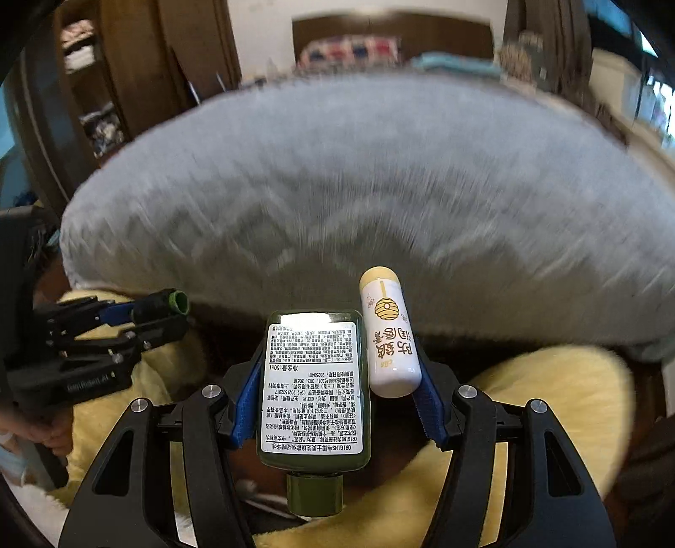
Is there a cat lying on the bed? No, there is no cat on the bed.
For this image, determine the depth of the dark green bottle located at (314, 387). 8.4 cm or so.
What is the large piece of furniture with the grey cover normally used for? It is a bed, normally used for sleeping or resting.
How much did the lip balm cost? Can't tell from the photo.
